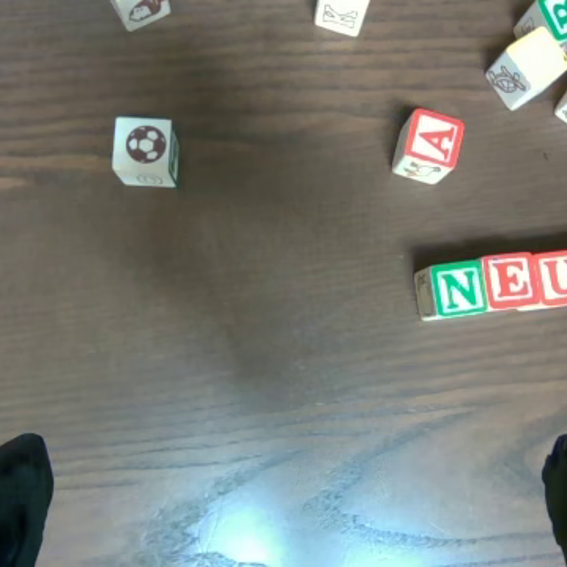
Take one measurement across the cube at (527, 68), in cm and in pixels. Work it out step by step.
Real size ≈ 3.2 cm
Edge pixels: (510, 45), (543, 89)
Size in the image = √((543 − 510)² + (89 − 45)²) = 55 px
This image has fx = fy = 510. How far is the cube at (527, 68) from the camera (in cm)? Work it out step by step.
Distance from the camera = focal length × real size / size in the image = 510 × 3.2 / 55 = 29.7 cm
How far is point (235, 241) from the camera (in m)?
0.308
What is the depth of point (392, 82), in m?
0.328
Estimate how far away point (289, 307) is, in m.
0.306
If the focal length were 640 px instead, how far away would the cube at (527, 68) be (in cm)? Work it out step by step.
Distance from the camera = focal length × real size / size in the image = 640 × 3.2 / 55 = 37.2 cm
